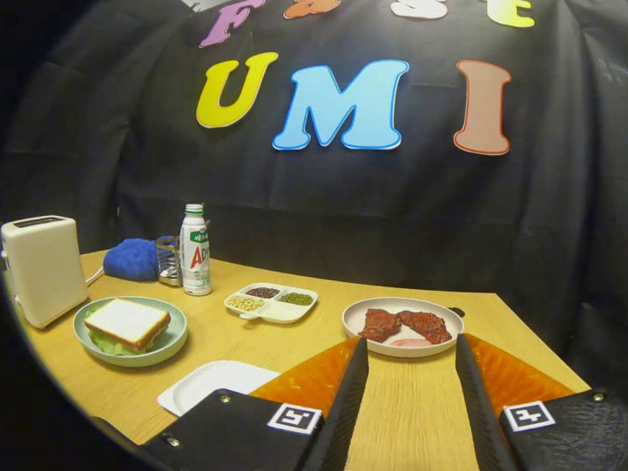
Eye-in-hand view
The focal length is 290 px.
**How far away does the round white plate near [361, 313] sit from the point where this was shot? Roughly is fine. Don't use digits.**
Four hundred ninety-three millimetres

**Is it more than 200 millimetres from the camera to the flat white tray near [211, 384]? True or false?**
True

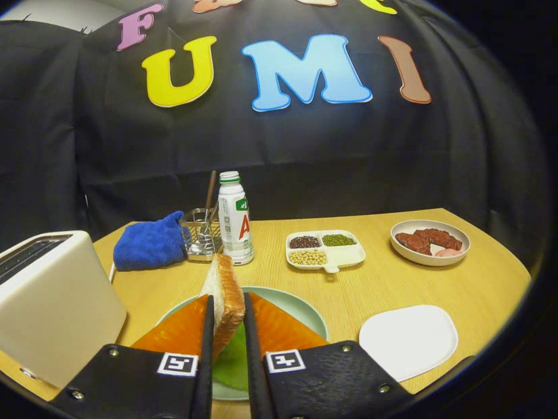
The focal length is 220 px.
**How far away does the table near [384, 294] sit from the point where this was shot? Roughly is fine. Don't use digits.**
Three hundred ten millimetres

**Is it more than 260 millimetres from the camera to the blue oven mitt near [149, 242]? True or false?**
True

